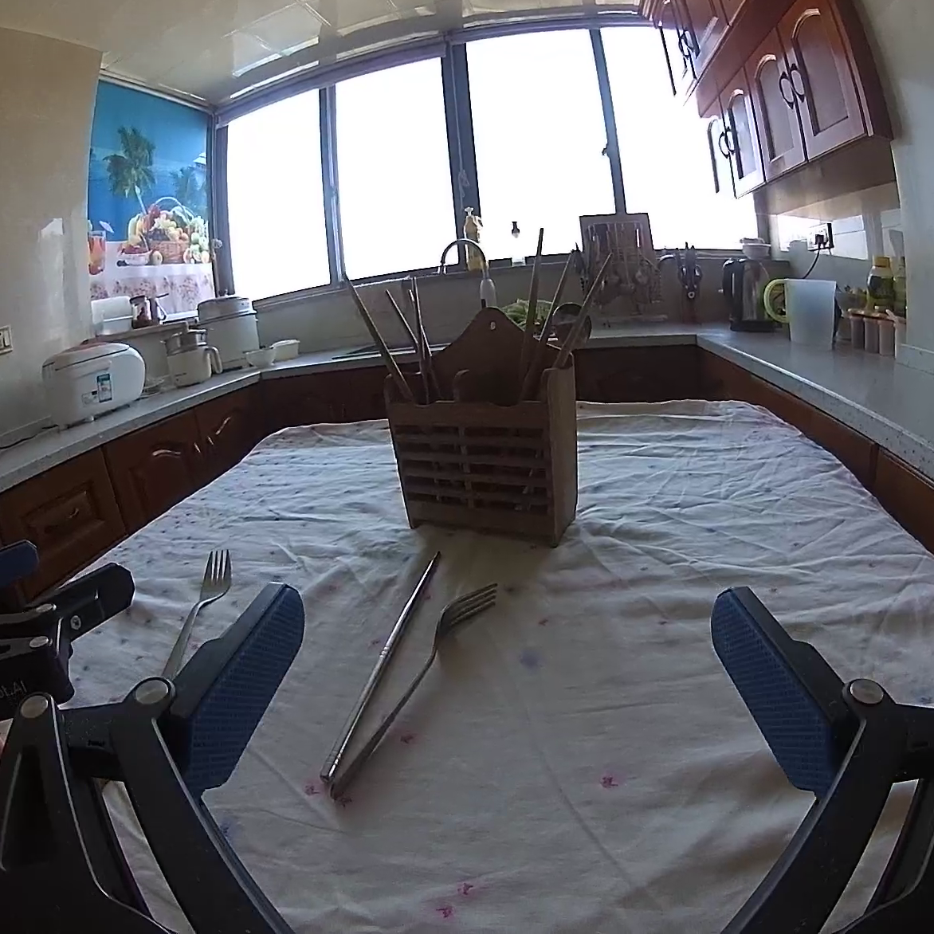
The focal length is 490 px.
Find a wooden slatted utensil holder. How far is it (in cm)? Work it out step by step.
Position in the image: (478, 464)
Edges: (479, 314), (483, 531)
Size in the image = sqrt((483 - 479)^2 + (531 - 314)^2) = 217 px
Physical size ≈ 18.8 cm
Distance from the camera = focal length * physical size / size in the image = 490 * 18.8 / 217 = 42.5 cm
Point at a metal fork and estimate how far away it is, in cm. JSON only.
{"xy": [217, 579], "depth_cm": 35.1}
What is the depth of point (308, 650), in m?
0.273
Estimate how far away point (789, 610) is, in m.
0.256
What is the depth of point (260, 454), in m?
0.717
